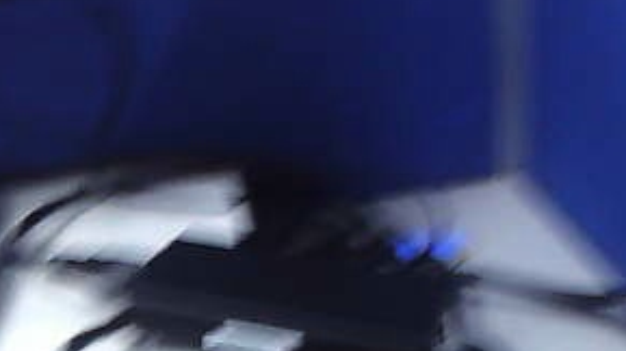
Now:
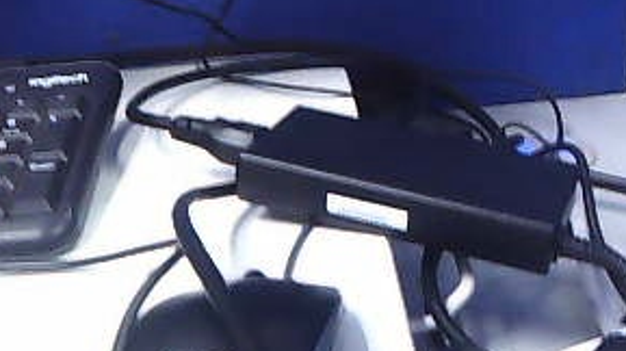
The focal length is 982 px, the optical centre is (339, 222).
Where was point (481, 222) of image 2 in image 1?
[355, 348]
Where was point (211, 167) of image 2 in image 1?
[90, 306]
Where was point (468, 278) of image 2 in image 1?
out of view
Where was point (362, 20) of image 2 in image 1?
[242, 127]
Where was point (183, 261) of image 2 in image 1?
out of view
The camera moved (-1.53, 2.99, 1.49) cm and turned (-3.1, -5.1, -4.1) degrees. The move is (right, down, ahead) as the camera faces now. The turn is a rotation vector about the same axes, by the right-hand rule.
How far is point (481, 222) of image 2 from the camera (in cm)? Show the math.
Match in image 1: (355, 348)
Lens distortion: small
Without the rotation = (355, 348) rotated by (3.1, 5.1, 4.1) degrees = (435, 299)
Shift in y = 299 - 222 = 77 px
Pixels from centre = 299 - 222 = 77 px
Depth = (focal length * move down - pixels from centre * move ahead) / shift = (982 * 2.99 - 77 * 1.49) / 77 = (2936.18 - 114.73) / 77 = 2821.45 / 77 = 36.6 cm
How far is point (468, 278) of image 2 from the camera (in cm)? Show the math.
Match in image 1: out of view, so can't triangulate
Depth ~ 39.4 cm
